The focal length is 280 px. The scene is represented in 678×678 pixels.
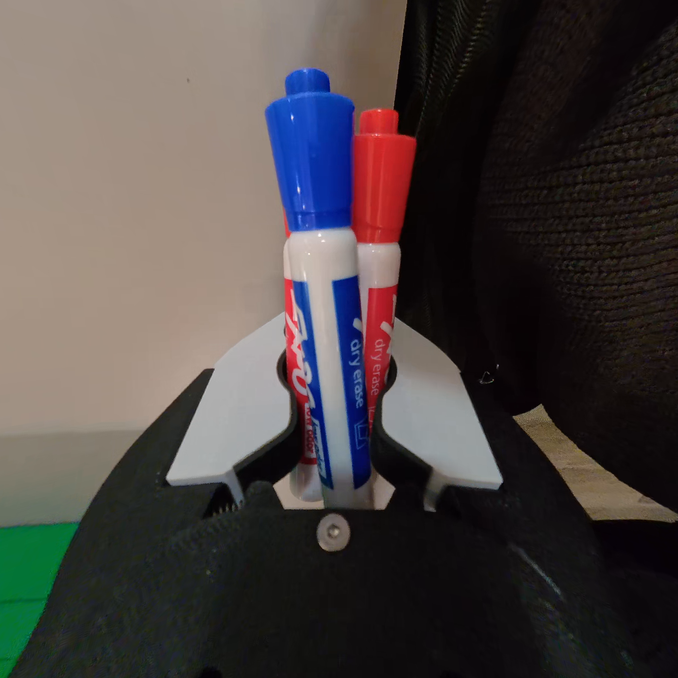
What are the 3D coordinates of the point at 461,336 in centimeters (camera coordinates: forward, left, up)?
(21.9, -9.4, 0.2)

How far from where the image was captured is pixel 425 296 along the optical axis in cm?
19.3

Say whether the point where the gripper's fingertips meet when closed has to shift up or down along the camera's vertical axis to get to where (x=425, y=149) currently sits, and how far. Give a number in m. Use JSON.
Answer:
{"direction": "up", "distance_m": 0.085}

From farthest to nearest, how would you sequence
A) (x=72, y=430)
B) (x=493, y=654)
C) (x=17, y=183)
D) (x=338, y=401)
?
1. (x=72, y=430)
2. (x=17, y=183)
3. (x=338, y=401)
4. (x=493, y=654)

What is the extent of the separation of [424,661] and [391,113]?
0.10 meters

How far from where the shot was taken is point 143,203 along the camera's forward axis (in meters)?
0.13

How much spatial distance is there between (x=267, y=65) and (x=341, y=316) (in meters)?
0.12

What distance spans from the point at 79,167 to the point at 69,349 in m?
0.10

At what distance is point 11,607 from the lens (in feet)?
0.52

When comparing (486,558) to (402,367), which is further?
(402,367)

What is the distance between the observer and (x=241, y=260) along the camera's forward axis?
0.15 metres

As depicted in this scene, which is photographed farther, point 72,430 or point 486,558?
point 72,430

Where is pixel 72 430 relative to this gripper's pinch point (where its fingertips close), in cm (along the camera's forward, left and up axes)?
(3.6, 16.7, -6.7)

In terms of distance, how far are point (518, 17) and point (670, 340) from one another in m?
0.15

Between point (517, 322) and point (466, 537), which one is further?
point (517, 322)

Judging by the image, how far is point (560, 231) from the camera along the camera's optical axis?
0.13m

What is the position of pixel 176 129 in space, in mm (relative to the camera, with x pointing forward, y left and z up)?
(123, 70, 91)

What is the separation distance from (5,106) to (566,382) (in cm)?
29.7

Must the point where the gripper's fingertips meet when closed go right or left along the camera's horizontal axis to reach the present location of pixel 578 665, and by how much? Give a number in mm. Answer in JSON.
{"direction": "right", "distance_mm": 33}

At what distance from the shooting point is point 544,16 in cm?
11.1

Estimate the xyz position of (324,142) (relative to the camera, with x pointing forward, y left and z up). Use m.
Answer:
(0.055, 0.003, 0.038)

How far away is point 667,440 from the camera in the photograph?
5.41 inches

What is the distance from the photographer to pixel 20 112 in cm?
11.7

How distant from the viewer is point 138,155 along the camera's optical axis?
0.413 ft

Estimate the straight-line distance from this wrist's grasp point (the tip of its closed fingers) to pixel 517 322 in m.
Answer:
0.11

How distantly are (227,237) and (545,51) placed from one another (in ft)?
0.51

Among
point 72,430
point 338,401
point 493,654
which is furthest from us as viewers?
point 72,430
